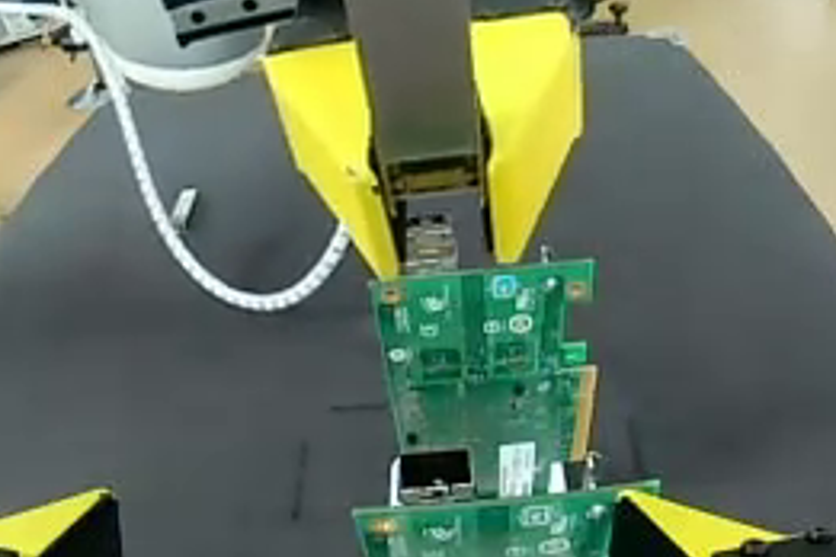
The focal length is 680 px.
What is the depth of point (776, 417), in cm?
29.6
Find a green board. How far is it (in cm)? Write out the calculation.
Position in the image: (485, 369)
Edge pixels: (389, 379), (594, 379)
Apparent size = 594 - 389 = 205 px
Physical size ≈ 6.8 cm
Depth = focal length × physical size / apparent size = 680 × 6.8 / 205 = 22.6 cm
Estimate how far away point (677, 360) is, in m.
0.339
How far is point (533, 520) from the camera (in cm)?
13.4
